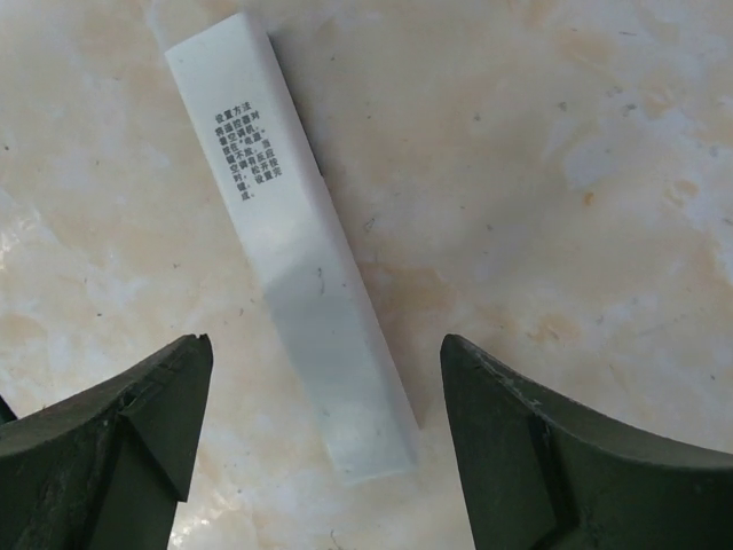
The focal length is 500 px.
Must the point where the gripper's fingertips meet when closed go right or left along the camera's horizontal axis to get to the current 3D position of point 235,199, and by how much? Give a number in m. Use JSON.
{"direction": "left", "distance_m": 0.028}

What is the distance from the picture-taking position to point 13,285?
196 millimetres

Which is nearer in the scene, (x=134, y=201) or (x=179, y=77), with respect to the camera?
(x=179, y=77)

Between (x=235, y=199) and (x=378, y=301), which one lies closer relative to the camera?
(x=235, y=199)

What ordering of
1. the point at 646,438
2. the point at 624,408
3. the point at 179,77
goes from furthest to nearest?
the point at 624,408, the point at 179,77, the point at 646,438

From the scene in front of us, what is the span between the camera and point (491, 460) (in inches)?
4.12

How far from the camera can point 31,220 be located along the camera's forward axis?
190mm

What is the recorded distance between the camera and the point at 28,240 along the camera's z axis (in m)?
0.192

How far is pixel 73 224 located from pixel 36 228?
0.059 ft

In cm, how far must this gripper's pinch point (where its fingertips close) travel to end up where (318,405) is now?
2.8

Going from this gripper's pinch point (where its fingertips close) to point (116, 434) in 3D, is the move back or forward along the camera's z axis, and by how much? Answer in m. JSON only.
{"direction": "back", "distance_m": 0.066}

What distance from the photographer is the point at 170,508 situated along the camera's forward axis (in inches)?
4.37

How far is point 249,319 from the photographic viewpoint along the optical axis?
0.609ft

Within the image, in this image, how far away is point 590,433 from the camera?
0.262ft

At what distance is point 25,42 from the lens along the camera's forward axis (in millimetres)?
177

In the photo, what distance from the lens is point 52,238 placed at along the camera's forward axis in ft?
0.624

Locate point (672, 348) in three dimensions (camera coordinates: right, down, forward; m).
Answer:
(0.101, 0.024, 0.169)

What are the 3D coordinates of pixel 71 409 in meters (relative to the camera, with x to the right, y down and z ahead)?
(-0.053, 0.024, 0.085)

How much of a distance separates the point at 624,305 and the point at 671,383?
1.23 inches

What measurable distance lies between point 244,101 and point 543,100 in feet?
0.306

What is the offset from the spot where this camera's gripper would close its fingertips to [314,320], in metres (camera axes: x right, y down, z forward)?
(-0.003, -0.007, 0.010)

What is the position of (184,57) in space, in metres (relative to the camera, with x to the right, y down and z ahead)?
(-0.056, -0.066, 0.148)

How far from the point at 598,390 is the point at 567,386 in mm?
10

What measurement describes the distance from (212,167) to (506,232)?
0.098 m

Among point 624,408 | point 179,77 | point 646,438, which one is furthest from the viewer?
point 624,408

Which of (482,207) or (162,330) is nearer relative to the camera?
(482,207)
